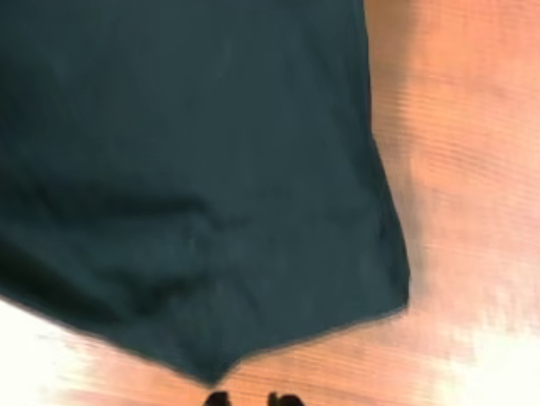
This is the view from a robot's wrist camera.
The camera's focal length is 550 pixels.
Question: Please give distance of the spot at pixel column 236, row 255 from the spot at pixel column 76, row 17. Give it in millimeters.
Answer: 129 millimeters

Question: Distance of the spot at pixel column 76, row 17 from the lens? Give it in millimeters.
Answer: 241 millimeters

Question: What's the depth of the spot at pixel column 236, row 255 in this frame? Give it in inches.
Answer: 10.3 inches

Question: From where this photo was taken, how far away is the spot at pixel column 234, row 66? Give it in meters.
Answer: 0.241 meters

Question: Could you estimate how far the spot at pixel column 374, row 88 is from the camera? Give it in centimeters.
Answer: 25.6 centimeters

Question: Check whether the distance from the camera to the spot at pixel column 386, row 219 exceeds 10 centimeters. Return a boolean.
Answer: true

